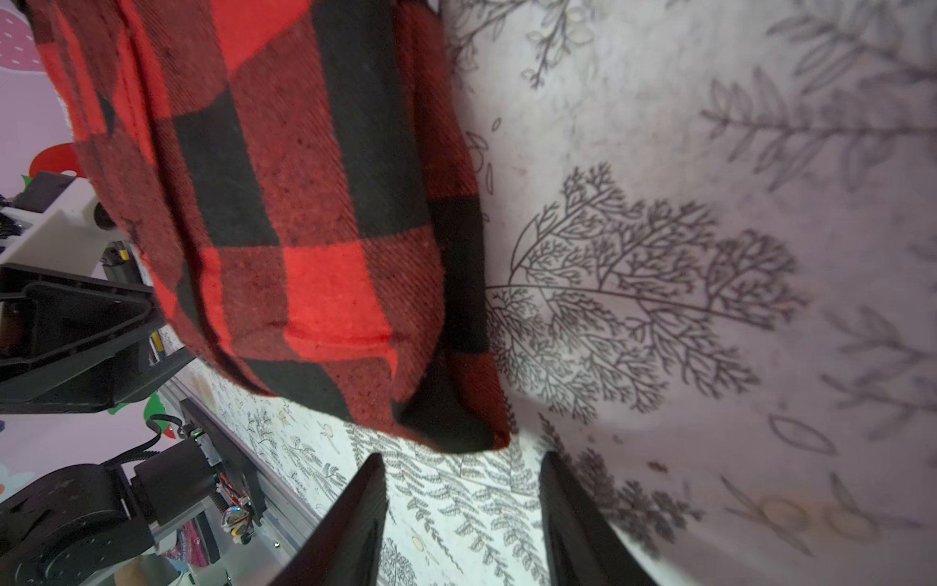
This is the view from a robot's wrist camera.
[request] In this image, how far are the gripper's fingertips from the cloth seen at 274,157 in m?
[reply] Roughly 0.092 m
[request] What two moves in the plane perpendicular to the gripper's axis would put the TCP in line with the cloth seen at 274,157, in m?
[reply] Left by 0.044 m / up by 0.078 m
